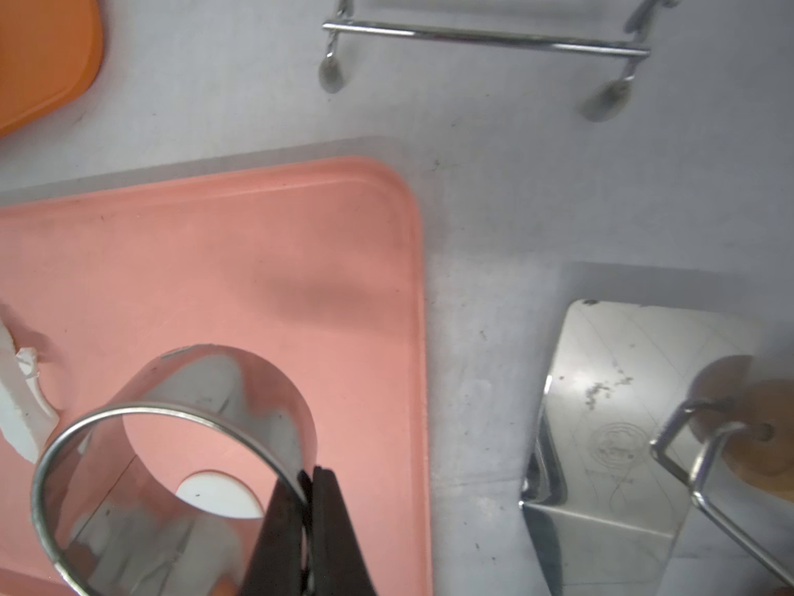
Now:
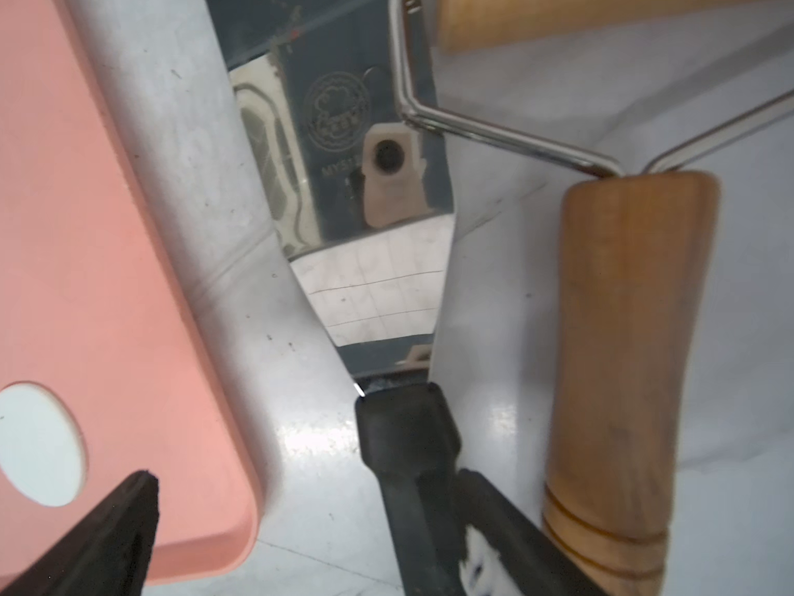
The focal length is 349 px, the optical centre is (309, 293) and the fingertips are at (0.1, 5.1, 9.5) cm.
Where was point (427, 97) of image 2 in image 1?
[704, 491]
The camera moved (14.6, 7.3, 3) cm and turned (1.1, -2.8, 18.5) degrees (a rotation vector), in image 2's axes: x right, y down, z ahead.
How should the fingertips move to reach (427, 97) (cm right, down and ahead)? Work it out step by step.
Same point in image 1: (704, 491)
Lens distortion: small
Without the rotation = (704, 491) rotated by (-1.1, 2.8, -18.5) degrees = (796, 364)
Disparity in x = 796 − 427 = 369 px
Pixels from centre = 796 − 309 = 487 px
Depth = (focal length × move right − pixels from centre × move ahead) ÷ disparity = (349 × 14.6 − 487 × 3) ÷ 369 = (5095.4 − 1461) ÷ 369 = 3634.4 ÷ 369 = 9.8 cm
Right of the camera ≈ 3.3 cm
Down from the camera ≈ -5.2 cm
Offset = (right, down, depth) − fingertips = (3.3, -5.2, 9.8) − (0.1, 5.1, 9.5) = (3.2, -10.3, 0.3) cm
Is that point where the fingertips would close? no
